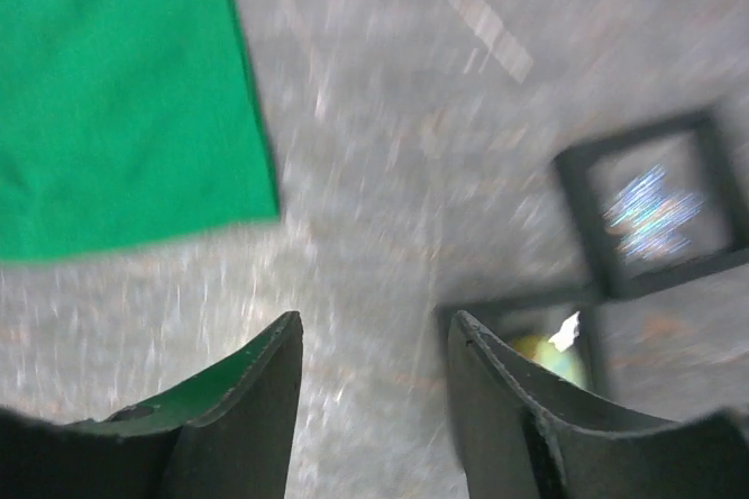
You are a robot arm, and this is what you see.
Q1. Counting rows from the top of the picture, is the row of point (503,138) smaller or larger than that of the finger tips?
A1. The row number is smaller for point (503,138).

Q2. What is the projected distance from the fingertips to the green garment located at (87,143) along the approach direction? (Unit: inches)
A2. I'd say 5.1in.

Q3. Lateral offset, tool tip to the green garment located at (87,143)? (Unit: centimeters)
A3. Estimate: 15.3cm left.

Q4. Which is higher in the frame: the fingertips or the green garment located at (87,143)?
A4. The green garment located at (87,143) is higher in the frame.

